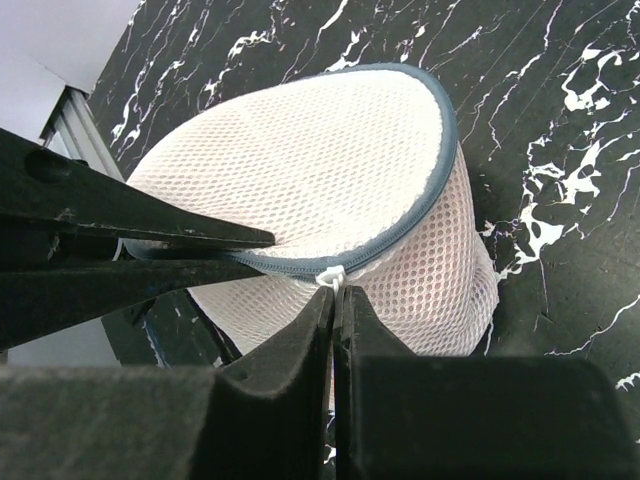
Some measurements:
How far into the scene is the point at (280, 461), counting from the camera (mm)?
52 millimeters from the camera.

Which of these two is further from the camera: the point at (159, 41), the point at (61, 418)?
Probably the point at (159, 41).

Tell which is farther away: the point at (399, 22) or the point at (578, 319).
The farther one is the point at (399, 22).

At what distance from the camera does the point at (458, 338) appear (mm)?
It's about 193 millimeters away.

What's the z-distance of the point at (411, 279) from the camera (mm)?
170 millimeters from the camera.

